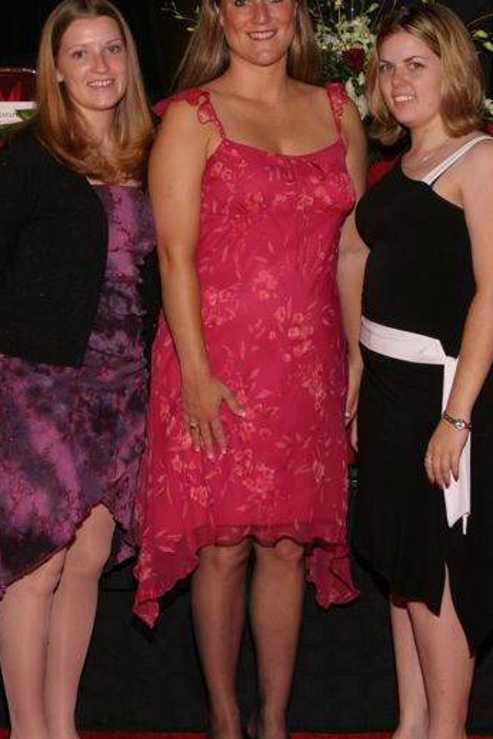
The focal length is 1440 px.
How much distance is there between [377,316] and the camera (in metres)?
2.77

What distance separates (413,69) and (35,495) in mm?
1068

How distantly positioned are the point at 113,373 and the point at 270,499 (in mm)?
384

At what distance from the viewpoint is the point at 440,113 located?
270cm

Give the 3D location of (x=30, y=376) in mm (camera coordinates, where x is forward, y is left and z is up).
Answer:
(2701, 404, -13)

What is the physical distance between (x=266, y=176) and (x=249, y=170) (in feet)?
0.11

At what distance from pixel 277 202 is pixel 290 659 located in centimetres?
94

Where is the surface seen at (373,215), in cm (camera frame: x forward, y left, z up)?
(276, -25, 30)

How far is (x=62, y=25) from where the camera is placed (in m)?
2.70

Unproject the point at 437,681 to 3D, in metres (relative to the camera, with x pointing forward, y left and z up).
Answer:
(2.79, -0.37, -0.60)

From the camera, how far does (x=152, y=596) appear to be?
282 centimetres

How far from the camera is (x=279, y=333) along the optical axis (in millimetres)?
2720

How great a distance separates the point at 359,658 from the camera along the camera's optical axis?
3252 millimetres

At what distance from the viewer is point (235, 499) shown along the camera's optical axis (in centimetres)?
276

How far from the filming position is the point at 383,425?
9.13 feet

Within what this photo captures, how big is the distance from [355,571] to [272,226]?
2.95 feet

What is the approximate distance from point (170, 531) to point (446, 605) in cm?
54

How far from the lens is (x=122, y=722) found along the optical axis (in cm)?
329
